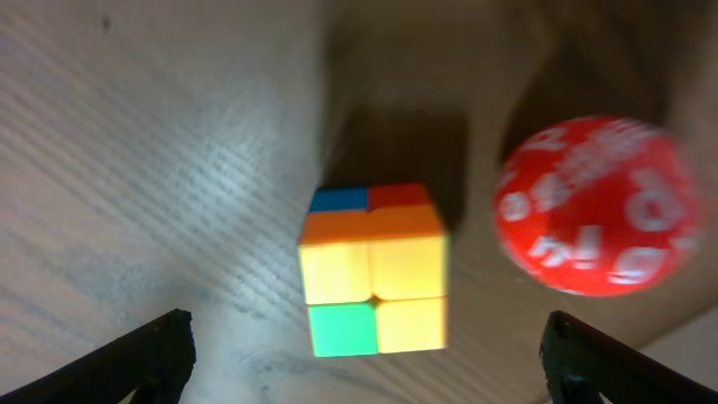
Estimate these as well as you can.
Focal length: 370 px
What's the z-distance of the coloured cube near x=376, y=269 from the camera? 0.124 m.
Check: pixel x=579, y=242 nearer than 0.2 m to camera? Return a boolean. True
